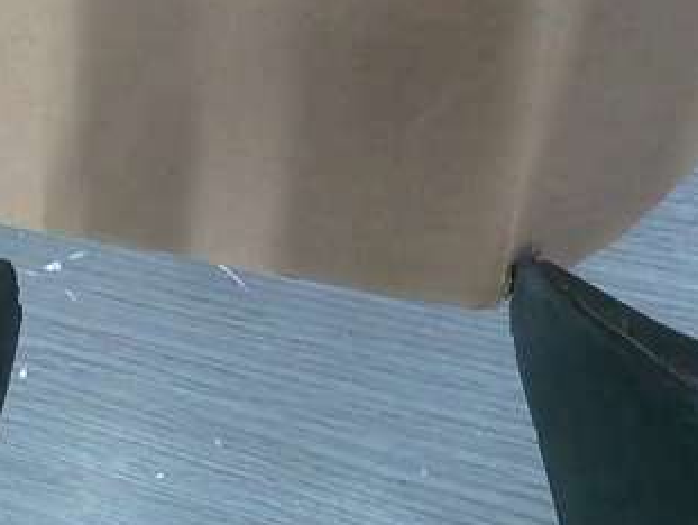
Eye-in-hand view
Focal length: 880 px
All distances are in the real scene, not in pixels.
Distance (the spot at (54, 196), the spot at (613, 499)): 9.7 centimetres
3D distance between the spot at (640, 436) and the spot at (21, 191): 10.4 centimetres
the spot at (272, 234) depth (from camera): 13.9 centimetres
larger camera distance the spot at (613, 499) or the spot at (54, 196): the spot at (54, 196)
